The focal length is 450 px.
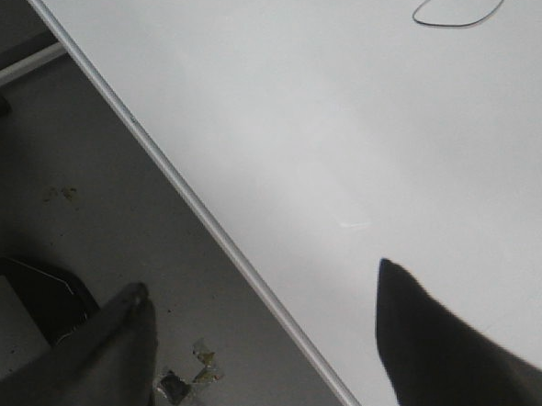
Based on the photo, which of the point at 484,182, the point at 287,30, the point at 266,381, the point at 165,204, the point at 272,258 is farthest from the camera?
the point at 165,204

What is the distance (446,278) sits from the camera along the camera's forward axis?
347mm

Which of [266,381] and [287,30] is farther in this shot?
[266,381]

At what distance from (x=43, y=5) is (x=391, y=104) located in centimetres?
41.7

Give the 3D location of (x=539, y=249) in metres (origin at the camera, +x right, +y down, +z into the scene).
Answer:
(0.176, 0.030, 0.304)

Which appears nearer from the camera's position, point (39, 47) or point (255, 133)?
point (255, 133)

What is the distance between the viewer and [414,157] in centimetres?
33.1

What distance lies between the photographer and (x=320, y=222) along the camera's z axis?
0.394 meters

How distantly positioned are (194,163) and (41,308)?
654 mm

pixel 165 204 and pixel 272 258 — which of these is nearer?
pixel 272 258

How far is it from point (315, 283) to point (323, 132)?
0.140m

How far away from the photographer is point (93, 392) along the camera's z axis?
7.8 centimetres

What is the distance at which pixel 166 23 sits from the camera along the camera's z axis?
1.373ft

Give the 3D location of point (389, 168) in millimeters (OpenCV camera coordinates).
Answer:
(90, -26, 344)

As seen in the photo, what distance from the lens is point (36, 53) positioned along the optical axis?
3.853 ft

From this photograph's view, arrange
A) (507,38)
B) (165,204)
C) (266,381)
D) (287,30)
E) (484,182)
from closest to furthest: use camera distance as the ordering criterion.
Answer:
(507,38) < (484,182) < (287,30) < (266,381) < (165,204)

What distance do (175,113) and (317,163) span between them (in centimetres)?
16.1

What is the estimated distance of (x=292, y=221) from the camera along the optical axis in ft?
1.344

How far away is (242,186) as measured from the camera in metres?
0.430

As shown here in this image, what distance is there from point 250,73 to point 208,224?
6.47 inches

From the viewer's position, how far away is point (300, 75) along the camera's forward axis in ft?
1.180

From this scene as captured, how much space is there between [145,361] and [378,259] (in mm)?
292

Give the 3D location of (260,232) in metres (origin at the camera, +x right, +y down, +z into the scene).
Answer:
(-0.010, 0.029, 0.435)
